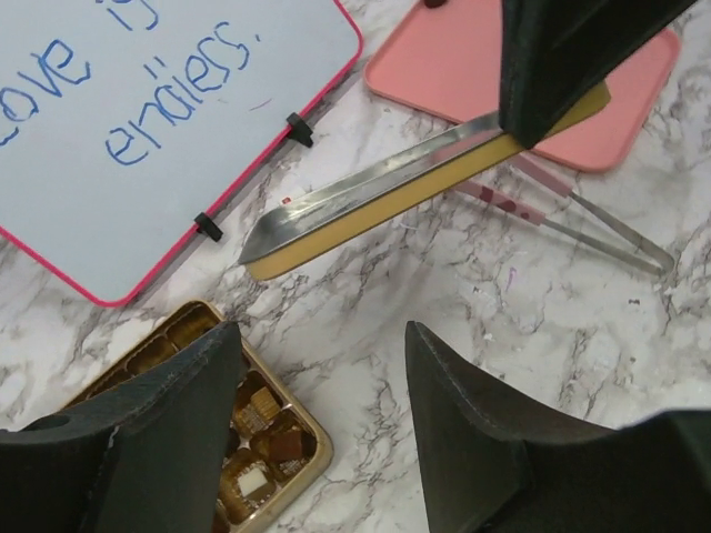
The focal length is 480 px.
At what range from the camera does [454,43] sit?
23.38 inches

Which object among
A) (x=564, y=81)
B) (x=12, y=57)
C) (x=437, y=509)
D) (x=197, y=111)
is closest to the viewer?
(x=437, y=509)

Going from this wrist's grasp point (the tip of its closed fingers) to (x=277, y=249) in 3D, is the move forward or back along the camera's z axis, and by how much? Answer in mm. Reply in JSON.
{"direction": "forward", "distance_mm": 50}

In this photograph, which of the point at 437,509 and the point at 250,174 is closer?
the point at 437,509

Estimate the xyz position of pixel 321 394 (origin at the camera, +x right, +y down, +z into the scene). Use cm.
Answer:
(-3.0, 11.5, 42.8)

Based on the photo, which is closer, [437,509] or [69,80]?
[437,509]

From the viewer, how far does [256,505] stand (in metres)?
0.369

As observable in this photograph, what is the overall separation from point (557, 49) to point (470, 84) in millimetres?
409

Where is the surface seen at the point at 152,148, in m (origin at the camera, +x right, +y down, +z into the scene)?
(-0.200, -0.116, 0.469)

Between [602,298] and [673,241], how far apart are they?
91 millimetres

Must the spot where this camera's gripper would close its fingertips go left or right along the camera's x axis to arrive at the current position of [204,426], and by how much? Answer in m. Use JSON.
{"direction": "left", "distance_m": 0.023}

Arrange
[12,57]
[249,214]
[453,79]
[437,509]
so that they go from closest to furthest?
1. [437,509]
2. [12,57]
3. [249,214]
4. [453,79]

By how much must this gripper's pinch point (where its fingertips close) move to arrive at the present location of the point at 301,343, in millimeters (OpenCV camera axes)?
(-40, 52, 303)

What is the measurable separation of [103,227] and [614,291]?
48.0cm

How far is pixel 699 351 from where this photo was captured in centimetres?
40.4

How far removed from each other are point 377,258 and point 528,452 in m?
0.429

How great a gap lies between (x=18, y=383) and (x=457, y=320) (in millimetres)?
439

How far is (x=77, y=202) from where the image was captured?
442mm

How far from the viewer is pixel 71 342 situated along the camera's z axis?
0.484m

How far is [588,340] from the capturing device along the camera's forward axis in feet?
1.377

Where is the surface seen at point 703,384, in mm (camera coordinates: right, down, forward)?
(283, 96, 393)

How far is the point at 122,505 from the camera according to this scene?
0.218 feet

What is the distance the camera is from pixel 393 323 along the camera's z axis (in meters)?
0.449

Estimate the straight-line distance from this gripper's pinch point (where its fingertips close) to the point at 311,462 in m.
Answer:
0.242

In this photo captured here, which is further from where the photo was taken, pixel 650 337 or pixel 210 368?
pixel 650 337

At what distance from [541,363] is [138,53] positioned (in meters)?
0.468

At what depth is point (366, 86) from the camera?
0.586 metres
